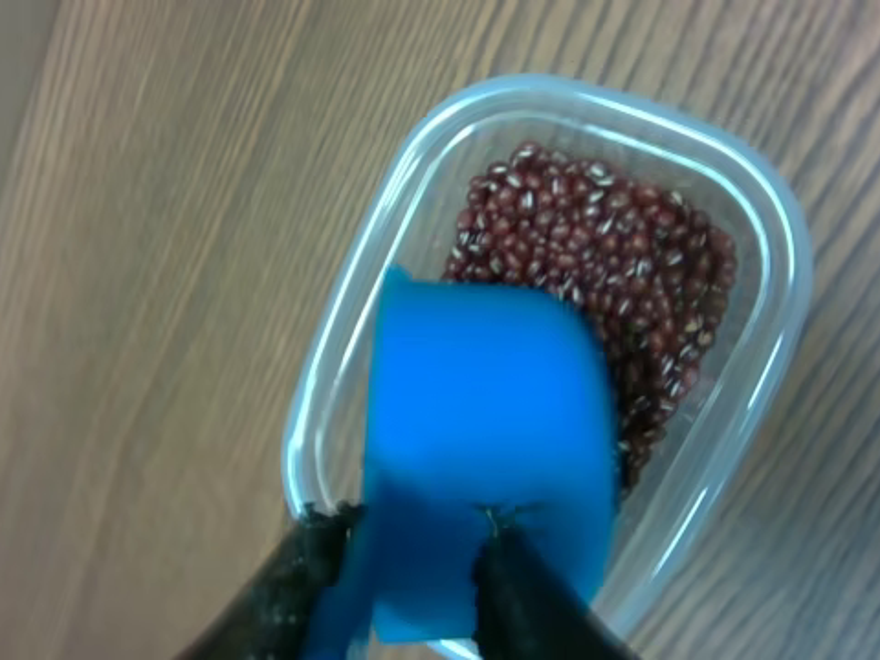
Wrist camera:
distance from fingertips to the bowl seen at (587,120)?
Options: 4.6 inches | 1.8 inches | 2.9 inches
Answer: 4.6 inches
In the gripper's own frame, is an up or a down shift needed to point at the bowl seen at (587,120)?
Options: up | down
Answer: up
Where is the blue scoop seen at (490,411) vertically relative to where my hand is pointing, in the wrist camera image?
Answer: 0.5 inches up
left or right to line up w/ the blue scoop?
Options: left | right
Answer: right
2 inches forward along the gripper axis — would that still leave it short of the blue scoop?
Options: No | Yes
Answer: No
